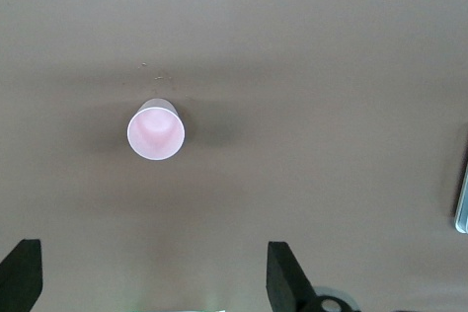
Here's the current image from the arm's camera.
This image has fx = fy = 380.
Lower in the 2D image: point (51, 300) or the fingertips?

point (51, 300)

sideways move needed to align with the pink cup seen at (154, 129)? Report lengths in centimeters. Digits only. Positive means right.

-2.9

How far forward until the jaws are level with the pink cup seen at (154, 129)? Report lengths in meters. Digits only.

0.407

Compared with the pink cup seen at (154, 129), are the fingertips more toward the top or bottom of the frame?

bottom

